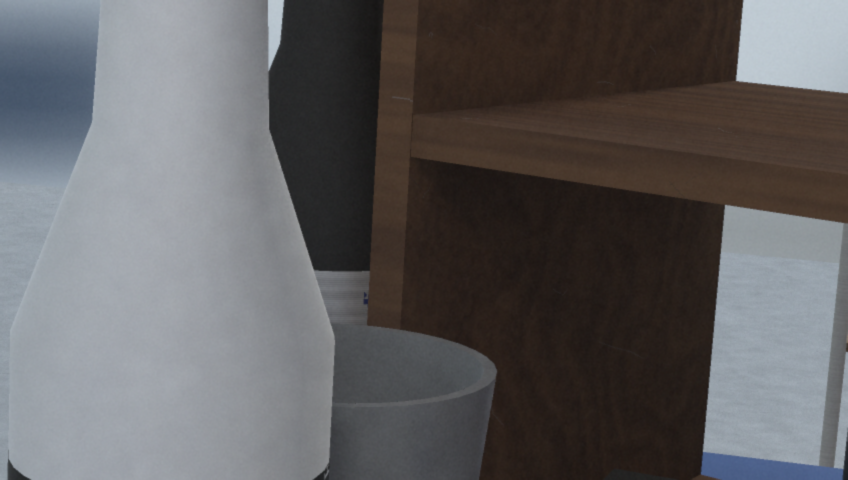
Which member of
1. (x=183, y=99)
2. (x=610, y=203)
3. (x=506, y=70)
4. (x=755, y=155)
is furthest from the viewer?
(x=610, y=203)

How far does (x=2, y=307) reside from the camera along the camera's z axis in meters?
3.803

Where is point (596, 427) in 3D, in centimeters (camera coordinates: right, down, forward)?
(5.9, 6.4, 59.9)

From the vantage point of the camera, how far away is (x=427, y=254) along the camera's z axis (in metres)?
0.498

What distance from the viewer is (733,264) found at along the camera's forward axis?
187.75 inches

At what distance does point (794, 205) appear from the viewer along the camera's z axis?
421mm

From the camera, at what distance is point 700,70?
62.3 cm

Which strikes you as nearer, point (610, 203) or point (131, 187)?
point (131, 187)

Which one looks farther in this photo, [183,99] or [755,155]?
[755,155]

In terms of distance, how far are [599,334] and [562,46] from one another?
4.13 inches

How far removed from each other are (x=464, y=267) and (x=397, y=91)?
0.061 m

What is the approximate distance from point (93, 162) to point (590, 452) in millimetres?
321

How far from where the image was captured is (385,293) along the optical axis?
0.494 m

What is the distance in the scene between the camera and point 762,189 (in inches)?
16.73

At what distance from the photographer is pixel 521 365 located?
0.551 metres

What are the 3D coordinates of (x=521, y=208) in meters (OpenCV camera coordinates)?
(0.030, -0.010, 0.536)

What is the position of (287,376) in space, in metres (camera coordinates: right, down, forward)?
(-0.024, 0.024, 0.310)

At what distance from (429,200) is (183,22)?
198 mm

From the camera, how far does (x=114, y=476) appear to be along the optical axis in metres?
0.303

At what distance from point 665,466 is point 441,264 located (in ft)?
0.604

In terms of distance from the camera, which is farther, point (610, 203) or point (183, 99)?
point (610, 203)

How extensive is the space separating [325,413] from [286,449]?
0.046 ft

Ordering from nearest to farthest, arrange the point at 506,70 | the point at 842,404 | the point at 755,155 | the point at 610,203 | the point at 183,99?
the point at 183,99 < the point at 755,155 < the point at 506,70 < the point at 610,203 < the point at 842,404
